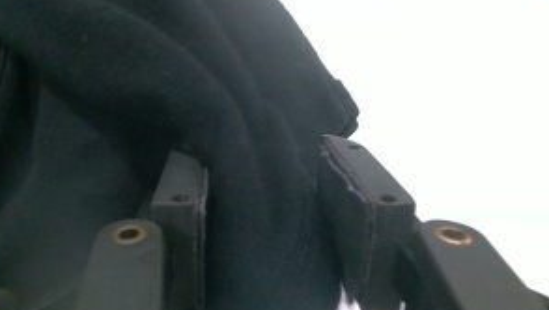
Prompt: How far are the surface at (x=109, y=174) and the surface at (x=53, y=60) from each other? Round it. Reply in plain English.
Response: About 0.03 metres.

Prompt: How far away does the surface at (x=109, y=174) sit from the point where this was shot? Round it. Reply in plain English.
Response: I'd say 0.11 metres.

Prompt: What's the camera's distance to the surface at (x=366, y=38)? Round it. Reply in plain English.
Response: I'd estimate 0.27 metres.

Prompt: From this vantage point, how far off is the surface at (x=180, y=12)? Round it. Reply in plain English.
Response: I'd say 0.11 metres.

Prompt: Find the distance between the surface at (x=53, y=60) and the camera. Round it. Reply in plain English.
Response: 0.09 metres or so.

